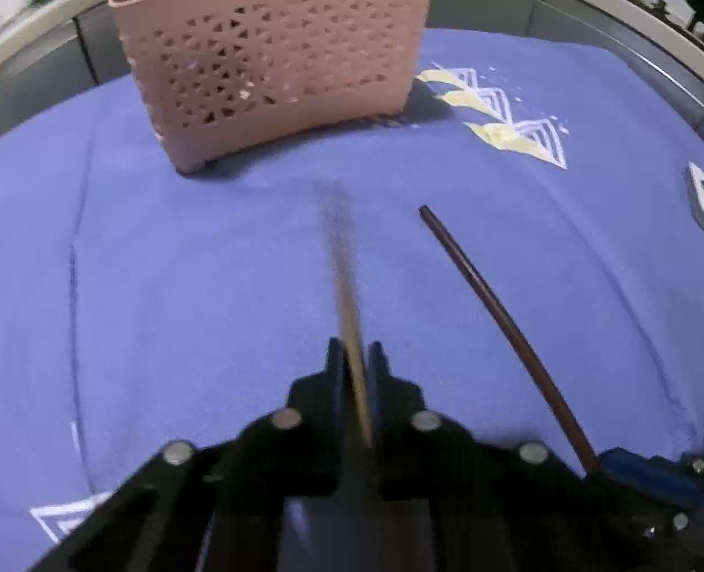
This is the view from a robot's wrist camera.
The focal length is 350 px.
Point to a pink perforated basket, then give the depth in mm.
column 274, row 56, 136 millimetres
Locate a brown chopstick with one point.
column 341, row 265
Based on this photo, what's the distance between the blue patterned cloth at pixel column 121, row 282 and the spot at pixel column 276, row 354? (in mm) Reply in plain English.
Approximately 84 millimetres.
